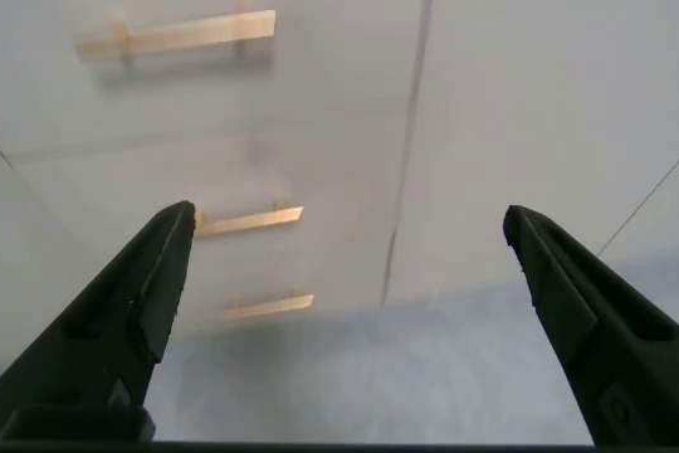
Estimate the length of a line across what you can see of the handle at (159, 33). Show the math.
True size ≈ 16.4 cm
Edges: (77, 43), (275, 21)
Size in the image = √((275 - 77)² + (43 - 21)²) = 199 px
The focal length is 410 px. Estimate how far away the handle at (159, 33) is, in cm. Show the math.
Distance = focal length · true size / size in the image = 410 · 16.4 / 199 = 33.8 cm
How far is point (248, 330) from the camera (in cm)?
85.2
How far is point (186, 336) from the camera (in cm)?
85.2
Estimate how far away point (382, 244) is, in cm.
68.1
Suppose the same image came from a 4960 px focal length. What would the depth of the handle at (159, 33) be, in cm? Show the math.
Distance = focal length · true size / size in the image = 4960 · 16.4 / 199 = 408.8 cm
